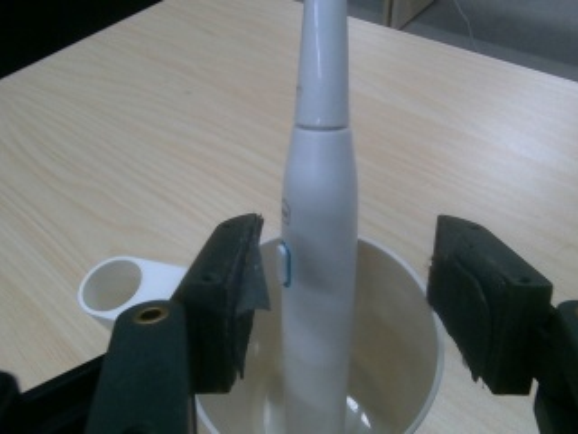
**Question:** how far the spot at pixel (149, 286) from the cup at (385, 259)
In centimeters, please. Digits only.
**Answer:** 7.9

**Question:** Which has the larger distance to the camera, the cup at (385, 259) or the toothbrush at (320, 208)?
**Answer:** cup

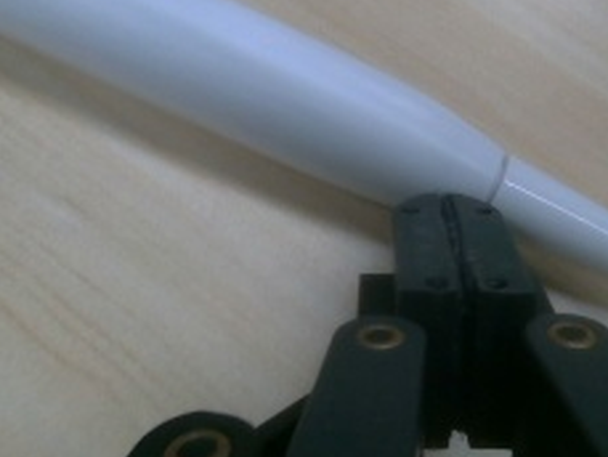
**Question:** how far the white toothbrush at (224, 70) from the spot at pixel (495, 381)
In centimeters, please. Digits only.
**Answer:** 7.7

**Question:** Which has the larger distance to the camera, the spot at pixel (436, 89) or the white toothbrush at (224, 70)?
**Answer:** spot at pixel (436, 89)

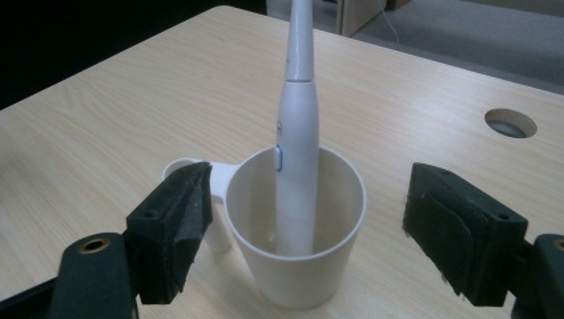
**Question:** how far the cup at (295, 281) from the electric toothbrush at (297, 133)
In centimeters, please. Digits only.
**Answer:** 8.0

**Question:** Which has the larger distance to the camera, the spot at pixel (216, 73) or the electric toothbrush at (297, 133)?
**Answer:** spot at pixel (216, 73)

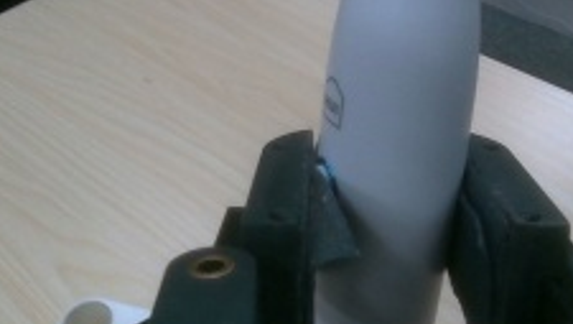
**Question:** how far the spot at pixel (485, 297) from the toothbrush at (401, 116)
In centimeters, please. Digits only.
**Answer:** 2.9

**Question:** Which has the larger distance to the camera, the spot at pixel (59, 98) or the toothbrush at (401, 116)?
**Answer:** spot at pixel (59, 98)

